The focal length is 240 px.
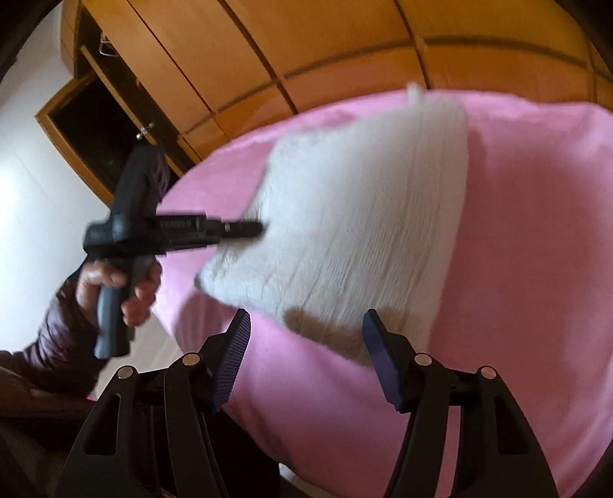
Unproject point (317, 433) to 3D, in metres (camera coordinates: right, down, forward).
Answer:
(0.009, 0.143, 0.152)

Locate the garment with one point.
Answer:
(352, 215)

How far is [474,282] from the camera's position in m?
0.16

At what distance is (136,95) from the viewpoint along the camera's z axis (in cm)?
109.1

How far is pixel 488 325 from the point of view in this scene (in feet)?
0.46

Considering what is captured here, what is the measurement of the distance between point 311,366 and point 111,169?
277.8 cm

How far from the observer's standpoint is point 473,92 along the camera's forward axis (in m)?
0.28

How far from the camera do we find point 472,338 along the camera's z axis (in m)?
0.14

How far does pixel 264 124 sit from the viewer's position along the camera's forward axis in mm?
707

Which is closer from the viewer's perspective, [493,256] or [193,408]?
[193,408]

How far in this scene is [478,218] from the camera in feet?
0.60

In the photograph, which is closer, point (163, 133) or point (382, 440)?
point (382, 440)

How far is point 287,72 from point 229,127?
404mm

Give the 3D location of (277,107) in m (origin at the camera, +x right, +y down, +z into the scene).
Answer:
(-0.087, -0.447, 0.615)

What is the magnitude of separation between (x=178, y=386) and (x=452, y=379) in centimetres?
9.4

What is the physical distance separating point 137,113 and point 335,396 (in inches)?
78.98

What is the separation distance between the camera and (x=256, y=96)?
1.983 feet

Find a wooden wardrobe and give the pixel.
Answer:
[306,49]

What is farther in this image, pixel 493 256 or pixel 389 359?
pixel 493 256
